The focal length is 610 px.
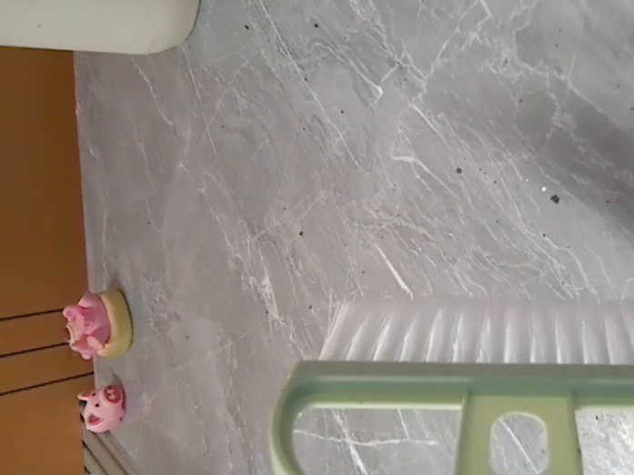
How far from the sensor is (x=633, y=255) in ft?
0.586

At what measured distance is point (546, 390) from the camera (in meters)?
0.109

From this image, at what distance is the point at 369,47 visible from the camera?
0.285m

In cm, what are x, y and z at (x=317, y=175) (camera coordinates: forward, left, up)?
(33.3, -0.4, 3.0)

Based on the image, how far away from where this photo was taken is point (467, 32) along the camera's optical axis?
0.234 meters

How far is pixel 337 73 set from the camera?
1.014 ft

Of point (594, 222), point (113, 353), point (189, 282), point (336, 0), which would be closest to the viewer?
point (594, 222)

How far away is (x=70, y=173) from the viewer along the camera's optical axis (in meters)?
0.704

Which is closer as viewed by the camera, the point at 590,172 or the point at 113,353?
the point at 590,172

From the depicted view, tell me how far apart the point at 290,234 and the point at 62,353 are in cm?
46.9

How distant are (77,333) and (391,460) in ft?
1.218

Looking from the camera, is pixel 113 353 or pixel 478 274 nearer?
pixel 478 274

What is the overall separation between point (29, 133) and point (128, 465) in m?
0.301

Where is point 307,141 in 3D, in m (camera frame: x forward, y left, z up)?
(0.337, 0.001, 0.046)

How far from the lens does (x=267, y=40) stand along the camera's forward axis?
361 mm

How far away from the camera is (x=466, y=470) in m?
0.098

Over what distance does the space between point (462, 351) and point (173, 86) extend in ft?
1.253

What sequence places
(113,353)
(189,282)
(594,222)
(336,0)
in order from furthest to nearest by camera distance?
(113,353) > (189,282) > (336,0) > (594,222)

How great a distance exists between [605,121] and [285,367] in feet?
0.821

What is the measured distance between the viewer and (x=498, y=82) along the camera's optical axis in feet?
0.730

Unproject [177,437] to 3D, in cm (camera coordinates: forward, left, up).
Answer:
(54.0, 10.0, -14.9)

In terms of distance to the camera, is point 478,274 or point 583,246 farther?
point 478,274

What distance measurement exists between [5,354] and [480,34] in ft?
2.068
